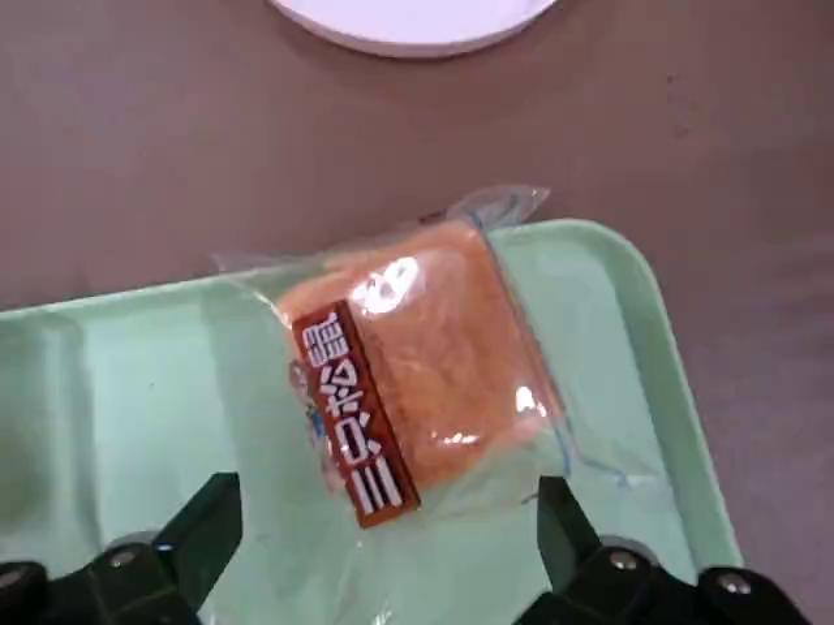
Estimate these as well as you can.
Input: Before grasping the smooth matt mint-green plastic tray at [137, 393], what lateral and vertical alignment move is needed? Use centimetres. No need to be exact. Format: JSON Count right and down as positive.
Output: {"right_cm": -10, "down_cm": -2}
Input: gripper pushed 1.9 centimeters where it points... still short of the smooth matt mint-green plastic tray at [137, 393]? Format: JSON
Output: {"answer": true}
